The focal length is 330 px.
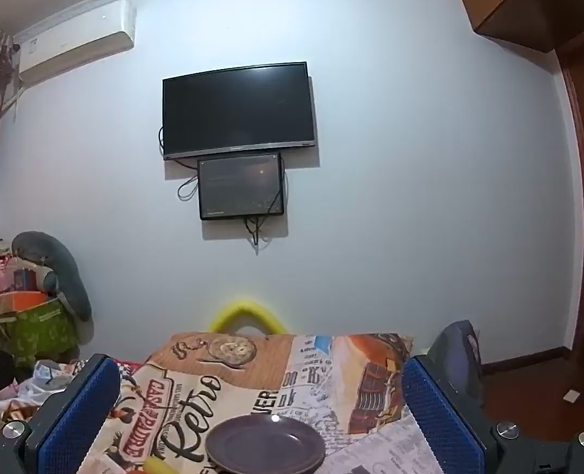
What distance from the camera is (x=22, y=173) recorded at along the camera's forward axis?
1.548 metres

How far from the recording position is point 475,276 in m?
1.582

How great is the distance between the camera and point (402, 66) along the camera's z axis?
1.526m

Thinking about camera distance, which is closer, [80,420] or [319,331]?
[80,420]

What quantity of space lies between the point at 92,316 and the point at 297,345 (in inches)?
53.37

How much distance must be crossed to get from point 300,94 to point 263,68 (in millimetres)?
222

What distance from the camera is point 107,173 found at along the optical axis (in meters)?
1.554

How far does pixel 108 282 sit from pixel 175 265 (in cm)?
41.0

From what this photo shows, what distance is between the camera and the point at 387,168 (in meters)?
1.555

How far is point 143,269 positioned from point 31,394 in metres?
0.994

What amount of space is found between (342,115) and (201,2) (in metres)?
1.042

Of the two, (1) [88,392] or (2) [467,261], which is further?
(2) [467,261]

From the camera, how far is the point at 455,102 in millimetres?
1535

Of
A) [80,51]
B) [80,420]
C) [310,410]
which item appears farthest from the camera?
[80,51]

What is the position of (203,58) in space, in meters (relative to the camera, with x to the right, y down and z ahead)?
(-0.433, -0.945, 1.523)

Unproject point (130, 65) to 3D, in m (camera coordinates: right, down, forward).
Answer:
(-0.862, -0.982, 1.523)

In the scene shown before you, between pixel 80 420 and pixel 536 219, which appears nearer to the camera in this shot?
pixel 80 420

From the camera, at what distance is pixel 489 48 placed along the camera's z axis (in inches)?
59.53

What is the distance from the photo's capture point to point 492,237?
61.86 inches

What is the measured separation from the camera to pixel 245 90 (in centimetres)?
146.7

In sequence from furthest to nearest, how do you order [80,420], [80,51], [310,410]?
[80,51], [310,410], [80,420]

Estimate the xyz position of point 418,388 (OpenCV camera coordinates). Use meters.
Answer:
(0.043, 0.049, 0.097)

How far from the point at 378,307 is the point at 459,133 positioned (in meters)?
1.005
